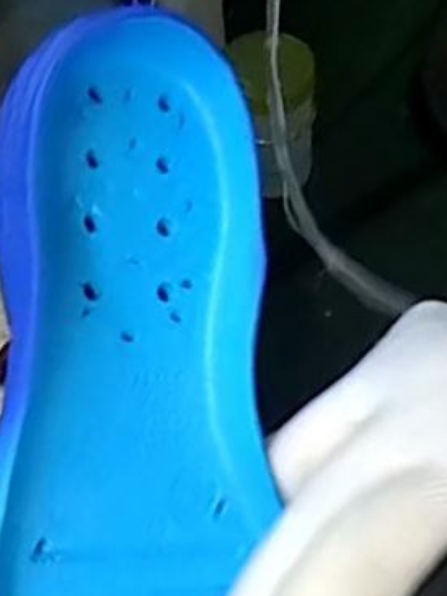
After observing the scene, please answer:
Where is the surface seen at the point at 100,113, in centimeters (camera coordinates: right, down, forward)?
(-3.9, -5.8, 29.6)

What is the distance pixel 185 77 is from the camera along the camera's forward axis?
30.0 cm

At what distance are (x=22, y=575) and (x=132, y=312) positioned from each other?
0.265ft

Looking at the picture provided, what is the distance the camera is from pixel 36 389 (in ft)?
0.89

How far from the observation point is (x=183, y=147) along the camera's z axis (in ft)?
1.00

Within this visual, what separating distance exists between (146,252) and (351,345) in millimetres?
1121

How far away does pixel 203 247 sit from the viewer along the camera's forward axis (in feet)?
0.99

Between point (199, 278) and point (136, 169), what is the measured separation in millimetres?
40

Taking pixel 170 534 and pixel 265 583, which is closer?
pixel 265 583

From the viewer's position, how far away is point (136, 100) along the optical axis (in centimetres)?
30.2

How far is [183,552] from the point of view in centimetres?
28.4

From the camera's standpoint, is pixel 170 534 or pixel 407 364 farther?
pixel 170 534

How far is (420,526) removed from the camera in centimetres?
19.4

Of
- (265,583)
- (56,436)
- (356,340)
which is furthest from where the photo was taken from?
(356,340)

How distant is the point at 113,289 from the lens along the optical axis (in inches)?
11.33

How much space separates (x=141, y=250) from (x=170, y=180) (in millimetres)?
26

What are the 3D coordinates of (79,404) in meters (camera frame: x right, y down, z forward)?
(-0.042, 0.031, 0.277)

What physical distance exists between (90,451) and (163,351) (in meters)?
0.04

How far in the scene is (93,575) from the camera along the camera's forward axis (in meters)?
0.27

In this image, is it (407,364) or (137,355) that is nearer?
(407,364)

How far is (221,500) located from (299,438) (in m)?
0.06

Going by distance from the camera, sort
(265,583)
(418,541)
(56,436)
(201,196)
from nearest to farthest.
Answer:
(418,541) < (265,583) < (56,436) < (201,196)

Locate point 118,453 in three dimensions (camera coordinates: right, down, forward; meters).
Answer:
(-0.031, 0.046, 0.281)
